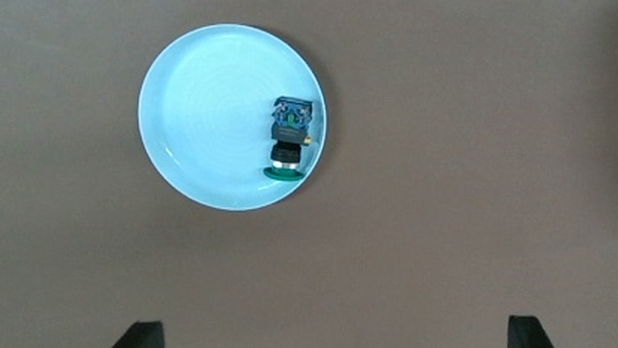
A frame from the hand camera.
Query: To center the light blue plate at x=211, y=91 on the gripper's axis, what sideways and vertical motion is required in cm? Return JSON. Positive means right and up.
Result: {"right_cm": -15.4, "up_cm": 4.4}
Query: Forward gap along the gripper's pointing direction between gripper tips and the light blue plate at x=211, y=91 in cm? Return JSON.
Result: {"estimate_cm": 41.5}
